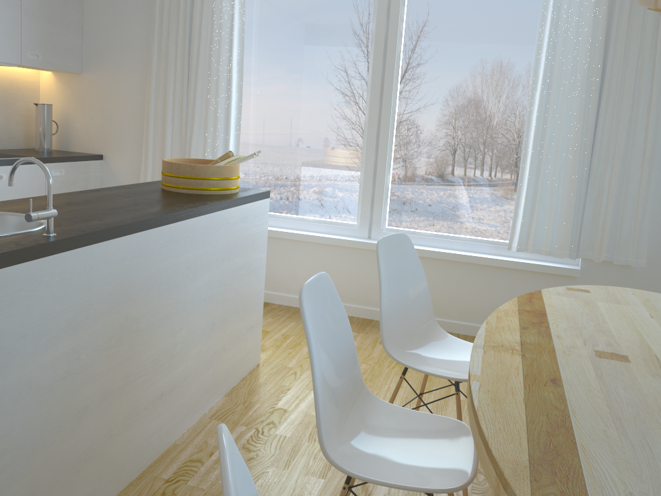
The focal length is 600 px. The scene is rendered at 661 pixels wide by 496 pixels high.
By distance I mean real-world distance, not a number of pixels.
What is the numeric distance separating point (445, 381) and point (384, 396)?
16.5 inches

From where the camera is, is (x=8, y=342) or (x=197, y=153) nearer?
(x=8, y=342)

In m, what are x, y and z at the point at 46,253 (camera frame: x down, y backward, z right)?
(0.01, -1.62, -0.77)

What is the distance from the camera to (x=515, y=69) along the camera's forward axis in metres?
3.70

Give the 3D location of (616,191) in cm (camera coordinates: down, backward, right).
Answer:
(-33, -349, 169)

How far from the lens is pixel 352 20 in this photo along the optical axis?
3.93 meters

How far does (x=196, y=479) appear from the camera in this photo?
2.24 m

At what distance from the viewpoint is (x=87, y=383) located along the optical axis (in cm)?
188

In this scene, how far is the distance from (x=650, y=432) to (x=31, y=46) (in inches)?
165

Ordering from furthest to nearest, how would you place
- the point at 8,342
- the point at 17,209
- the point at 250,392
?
the point at 250,392
the point at 17,209
the point at 8,342

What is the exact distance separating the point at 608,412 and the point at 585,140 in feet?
8.20

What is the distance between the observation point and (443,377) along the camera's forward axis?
6.98 feet

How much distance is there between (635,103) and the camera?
3.41 metres

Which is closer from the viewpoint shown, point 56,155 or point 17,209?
point 17,209

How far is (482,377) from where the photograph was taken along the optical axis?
1.51 metres

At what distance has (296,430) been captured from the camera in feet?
8.64

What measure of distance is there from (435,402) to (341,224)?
1581mm

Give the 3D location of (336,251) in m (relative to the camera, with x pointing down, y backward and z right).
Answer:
(0.02, -4.16, 0.04)

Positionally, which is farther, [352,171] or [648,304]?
[352,171]

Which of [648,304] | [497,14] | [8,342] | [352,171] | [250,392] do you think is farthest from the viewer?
[352,171]

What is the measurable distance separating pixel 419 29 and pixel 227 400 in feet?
8.47

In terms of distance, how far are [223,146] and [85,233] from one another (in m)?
2.54

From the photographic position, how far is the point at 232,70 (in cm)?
405
